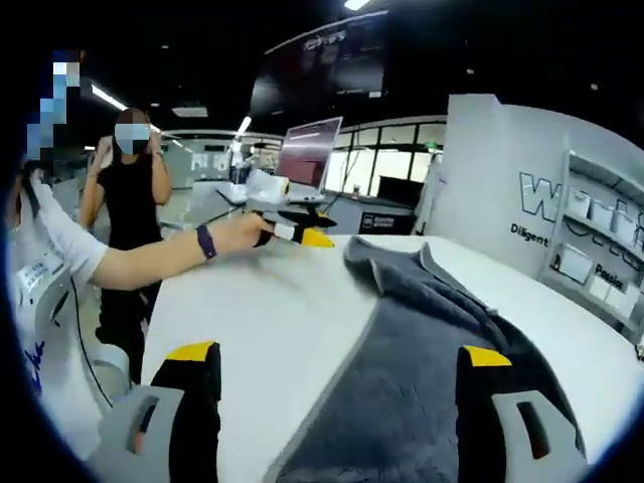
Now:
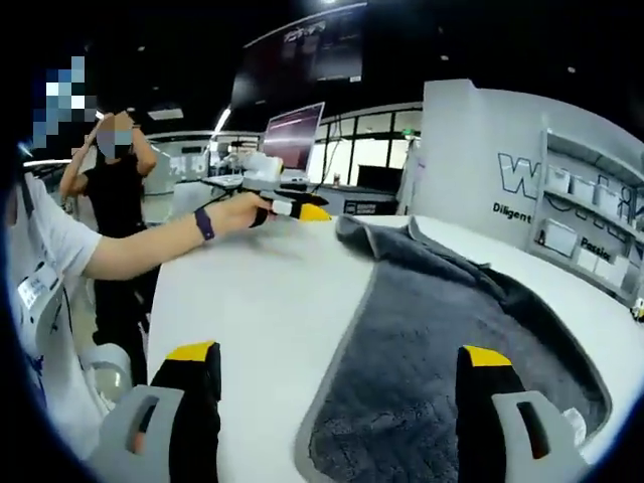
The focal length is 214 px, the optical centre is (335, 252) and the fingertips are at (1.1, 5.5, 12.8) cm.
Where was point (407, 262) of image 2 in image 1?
[411, 301]
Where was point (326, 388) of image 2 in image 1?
[303, 433]
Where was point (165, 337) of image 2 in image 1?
[161, 352]
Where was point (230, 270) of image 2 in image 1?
[228, 294]
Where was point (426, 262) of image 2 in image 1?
[431, 303]
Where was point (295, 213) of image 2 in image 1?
[297, 238]
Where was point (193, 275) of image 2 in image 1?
[193, 293]
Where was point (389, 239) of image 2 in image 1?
[395, 276]
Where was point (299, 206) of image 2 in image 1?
[301, 231]
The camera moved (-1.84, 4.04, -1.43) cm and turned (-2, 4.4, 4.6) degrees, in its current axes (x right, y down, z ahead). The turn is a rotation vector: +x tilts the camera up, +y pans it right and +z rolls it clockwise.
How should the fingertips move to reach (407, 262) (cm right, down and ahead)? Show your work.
Same point in image 1: (411, 301)
Lens distortion: too large to triangulate
Depth by eye ~ 36.1 cm
Right of the camera ~ 12.6 cm
Down from the camera ~ 1.7 cm
Offset = (right, down, depth) - fingertips = (12.6, 1.7, 36.1) - (1.1, 5.5, 12.8) = (11.5, -3.8, 23.3) cm
Is that point where the fingertips would close? no
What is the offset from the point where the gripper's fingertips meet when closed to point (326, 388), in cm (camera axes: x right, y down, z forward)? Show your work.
Same point in image 1: (303, 433)
Lens distortion: too large to triangulate
Depth by eye ~ 13.9 cm
Right of the camera ~ -0.7 cm
Down from the camera ~ 10.4 cm
Offset = (right, down, depth) - fingertips = (-0.7, 10.4, 13.9) - (1.1, 5.5, 12.8) = (-1.8, 4.9, 1.1) cm
Is that point where the fingertips would close? no
